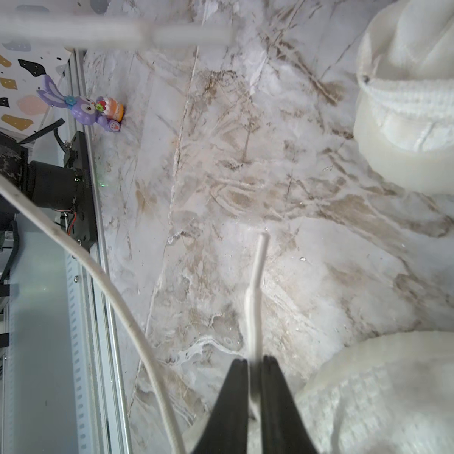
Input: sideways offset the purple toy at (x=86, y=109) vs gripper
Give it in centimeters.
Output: left 22
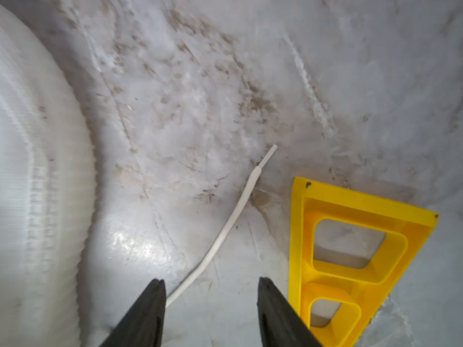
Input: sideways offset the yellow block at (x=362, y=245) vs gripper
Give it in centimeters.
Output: right 11
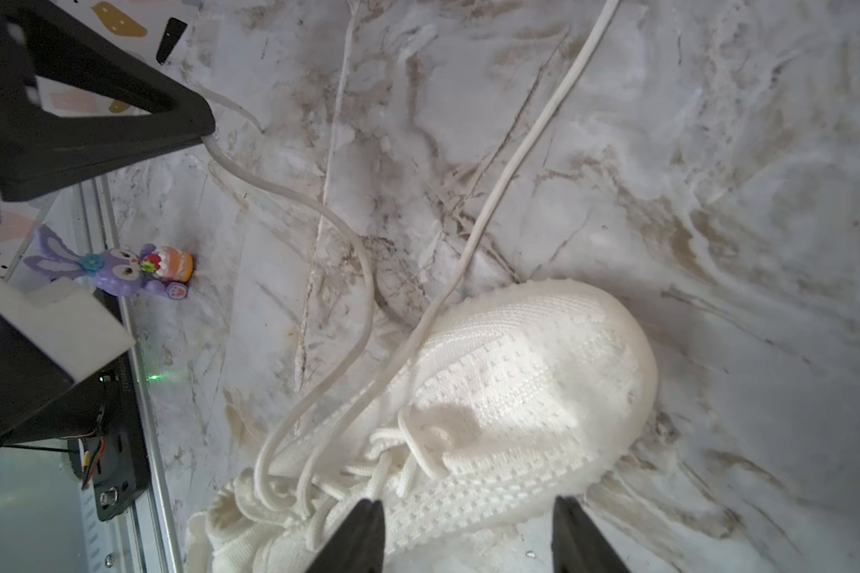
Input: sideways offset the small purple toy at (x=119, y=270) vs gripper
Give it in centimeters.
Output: left 27
